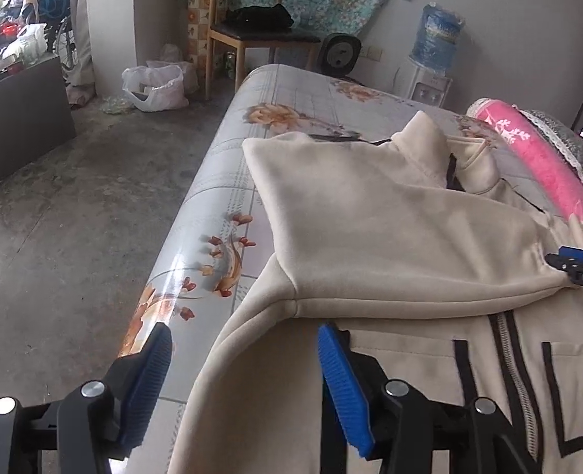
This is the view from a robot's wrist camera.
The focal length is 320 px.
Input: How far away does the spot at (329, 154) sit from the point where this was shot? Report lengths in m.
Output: 0.307
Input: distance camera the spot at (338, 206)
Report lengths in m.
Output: 0.264
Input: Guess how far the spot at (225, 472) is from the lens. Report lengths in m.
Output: 0.130
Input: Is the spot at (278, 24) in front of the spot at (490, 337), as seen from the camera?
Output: No.
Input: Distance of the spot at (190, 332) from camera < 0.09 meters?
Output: No.
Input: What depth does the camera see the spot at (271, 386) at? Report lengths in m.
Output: 0.172
